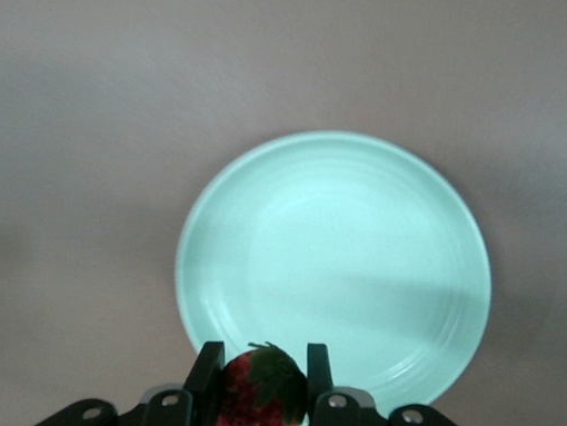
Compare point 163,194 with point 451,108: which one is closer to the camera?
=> Point 451,108
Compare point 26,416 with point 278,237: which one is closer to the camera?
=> Point 278,237
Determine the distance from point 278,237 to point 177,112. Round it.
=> Approximately 4 inches
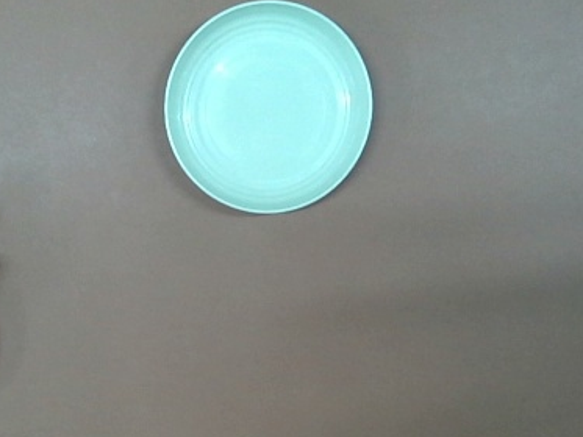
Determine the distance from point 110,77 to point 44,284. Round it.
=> Approximately 9 inches
